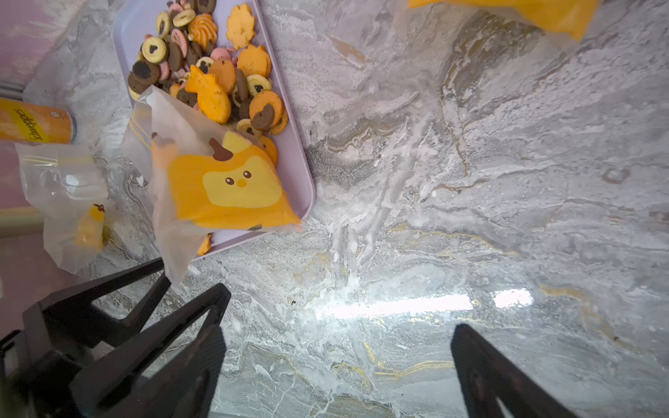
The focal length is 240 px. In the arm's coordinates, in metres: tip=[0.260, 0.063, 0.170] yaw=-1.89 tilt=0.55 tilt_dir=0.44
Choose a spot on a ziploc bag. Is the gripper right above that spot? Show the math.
Ziploc bag: at (225, 184)
Going straight down, the gripper lands at: (396, 246)
Gap right in the image ≈ -0.131 m
Gap up in the image ≈ 0.059 m
Image right, in the arm's axes = (cos(yaw), sin(yaw)) = (cos(-1.89), sin(-1.89)) = (-0.314, -0.949)
Image up, in the arm's axes = (-sin(yaw), cos(yaw)) = (0.949, -0.314)
Move = gap right · image right + gap up · image up = -0.131 · (-0.314, -0.949) + 0.059 · (0.949, -0.314) = (0.097, 0.106) m
New position = tip + move = (0.260, 0.063) + (0.097, 0.106) = (0.357, 0.169) m
Length of the move = √(0.097² + 0.106²) = 0.144 m
Lined up (within 0.02 m)? 0.144 ≥ 0.02, so no
